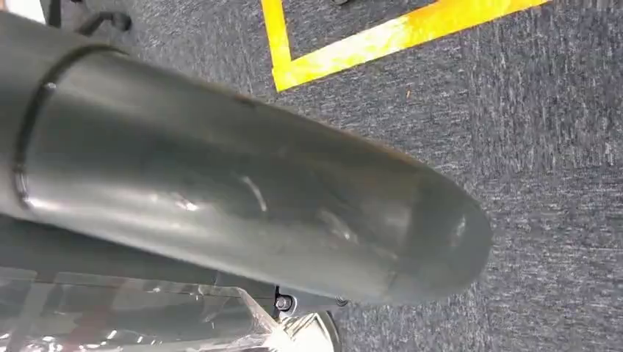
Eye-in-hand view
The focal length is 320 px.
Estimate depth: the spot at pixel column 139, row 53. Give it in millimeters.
1006 mm

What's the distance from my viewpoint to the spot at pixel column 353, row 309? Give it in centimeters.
73.2 cm

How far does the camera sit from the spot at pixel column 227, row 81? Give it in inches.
33.5 in

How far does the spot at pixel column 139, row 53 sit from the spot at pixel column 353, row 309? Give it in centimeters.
99.5 cm

